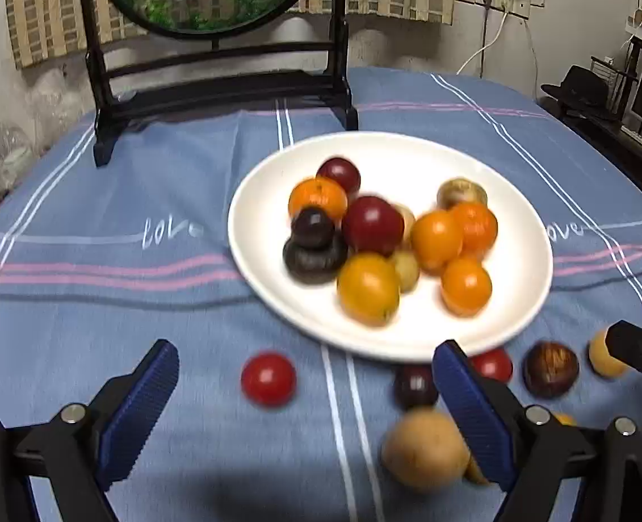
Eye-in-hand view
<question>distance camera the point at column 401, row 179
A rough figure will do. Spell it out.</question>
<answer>thirty-three centimetres</answer>
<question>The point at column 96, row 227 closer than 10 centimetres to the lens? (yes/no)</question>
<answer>no</answer>
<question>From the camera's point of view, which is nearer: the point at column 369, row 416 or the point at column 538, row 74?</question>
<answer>the point at column 369, row 416</answer>
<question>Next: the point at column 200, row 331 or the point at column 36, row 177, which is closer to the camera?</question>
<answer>the point at column 200, row 331</answer>
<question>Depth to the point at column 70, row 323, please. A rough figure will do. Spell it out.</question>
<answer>twenty centimetres</answer>
